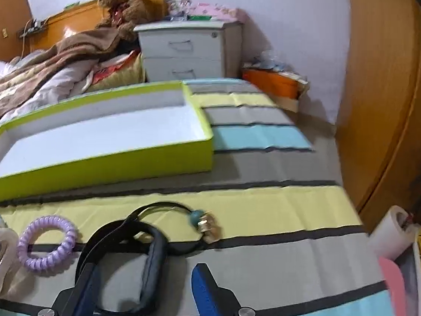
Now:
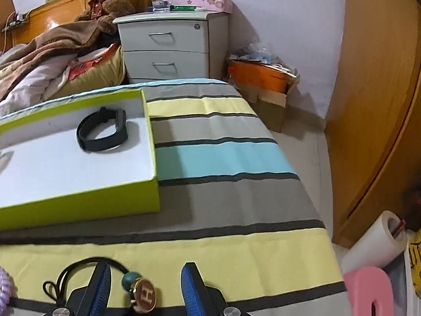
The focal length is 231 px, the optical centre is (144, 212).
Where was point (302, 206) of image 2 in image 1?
[322, 172]
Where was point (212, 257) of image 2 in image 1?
[259, 201]
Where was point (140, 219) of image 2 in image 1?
[196, 176]
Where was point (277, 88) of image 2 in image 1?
[289, 94]
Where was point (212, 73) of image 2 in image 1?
hidden
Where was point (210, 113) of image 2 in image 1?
[239, 104]
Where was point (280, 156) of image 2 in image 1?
[300, 136]
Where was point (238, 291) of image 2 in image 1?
[283, 225]
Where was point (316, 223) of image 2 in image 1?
[334, 183]
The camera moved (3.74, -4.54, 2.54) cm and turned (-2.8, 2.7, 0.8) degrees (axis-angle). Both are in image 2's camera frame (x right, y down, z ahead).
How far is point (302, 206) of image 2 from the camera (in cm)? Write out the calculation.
Match in image 1: (322, 172)
Lens distortion: too large to triangulate
Depth ≈ 15.0 cm
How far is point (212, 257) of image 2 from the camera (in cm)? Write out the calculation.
Match in image 1: (259, 201)
Lens distortion: too large to triangulate
Depth ≈ 13.9 cm
